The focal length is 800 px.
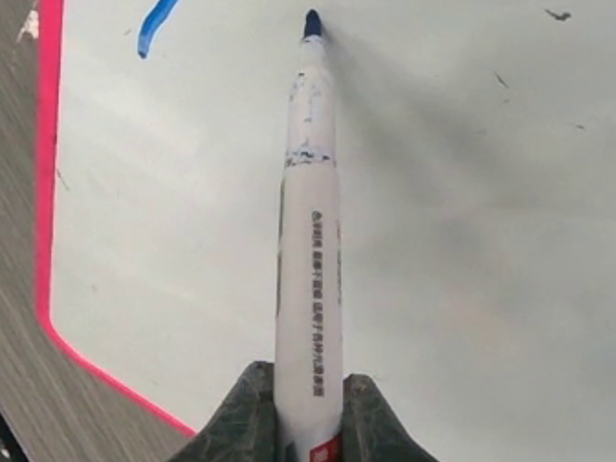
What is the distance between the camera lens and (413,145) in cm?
16.8

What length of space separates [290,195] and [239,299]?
119 mm

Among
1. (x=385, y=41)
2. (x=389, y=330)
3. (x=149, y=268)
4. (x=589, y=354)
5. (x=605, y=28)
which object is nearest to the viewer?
(x=605, y=28)

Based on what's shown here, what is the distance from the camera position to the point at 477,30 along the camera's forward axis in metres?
0.141

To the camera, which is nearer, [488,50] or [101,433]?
[488,50]

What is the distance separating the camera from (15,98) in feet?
1.115

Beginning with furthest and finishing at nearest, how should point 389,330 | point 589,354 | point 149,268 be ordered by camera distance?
point 149,268
point 389,330
point 589,354

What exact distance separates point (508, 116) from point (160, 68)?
0.081m

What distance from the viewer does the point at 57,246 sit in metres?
0.270

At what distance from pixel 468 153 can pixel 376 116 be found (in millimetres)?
20

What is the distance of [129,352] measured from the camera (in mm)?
305

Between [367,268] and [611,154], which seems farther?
[367,268]

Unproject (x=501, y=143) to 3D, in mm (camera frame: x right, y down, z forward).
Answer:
(38, -17, 157)

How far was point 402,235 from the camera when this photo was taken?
0.189 metres

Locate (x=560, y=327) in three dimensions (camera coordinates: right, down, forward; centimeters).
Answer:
(5.9, 2.3, 18.4)

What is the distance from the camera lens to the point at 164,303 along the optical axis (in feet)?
0.872

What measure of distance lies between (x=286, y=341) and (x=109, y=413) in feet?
0.847

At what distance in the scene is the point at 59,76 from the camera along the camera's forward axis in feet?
0.667

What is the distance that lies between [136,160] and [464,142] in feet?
0.315

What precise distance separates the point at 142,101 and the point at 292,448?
11.5 cm

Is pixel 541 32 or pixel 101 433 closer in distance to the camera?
pixel 541 32

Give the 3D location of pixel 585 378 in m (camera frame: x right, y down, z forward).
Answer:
(0.068, 0.036, 0.191)

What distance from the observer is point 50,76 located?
0.205m
